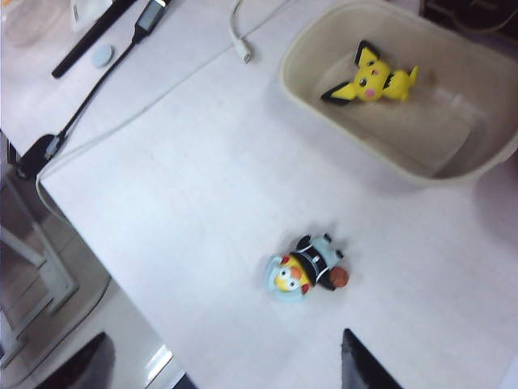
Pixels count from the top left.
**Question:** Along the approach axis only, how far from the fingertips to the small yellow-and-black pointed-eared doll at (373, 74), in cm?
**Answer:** 25.6cm.

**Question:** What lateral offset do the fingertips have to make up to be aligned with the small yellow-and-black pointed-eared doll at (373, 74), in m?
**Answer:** Right 0.096m.

